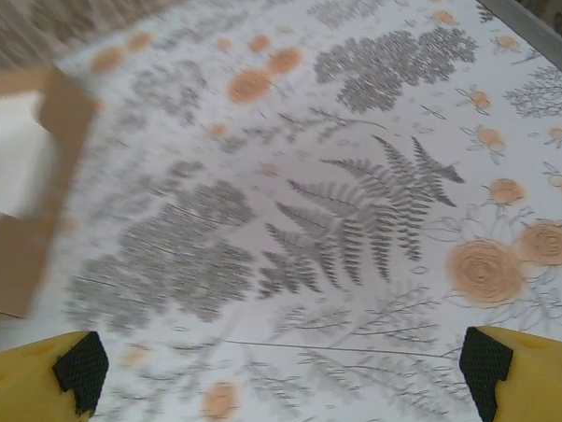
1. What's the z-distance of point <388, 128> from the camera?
27.6 cm from the camera.
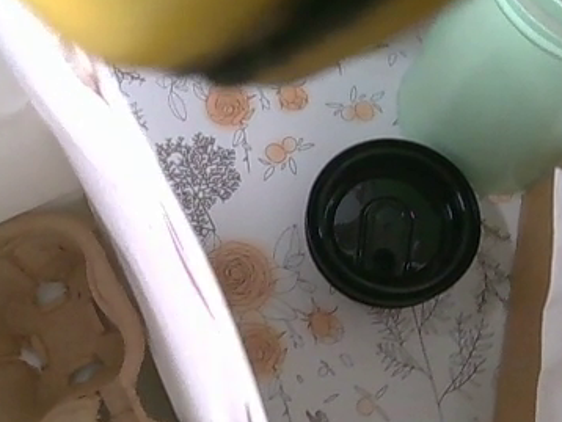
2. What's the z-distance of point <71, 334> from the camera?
30.7 cm from the camera.
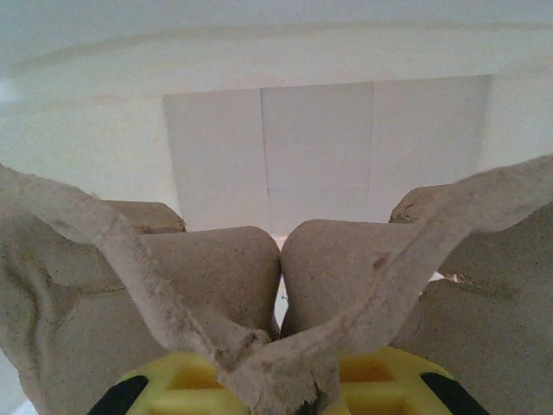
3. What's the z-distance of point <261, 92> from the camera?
22.9 cm from the camera.
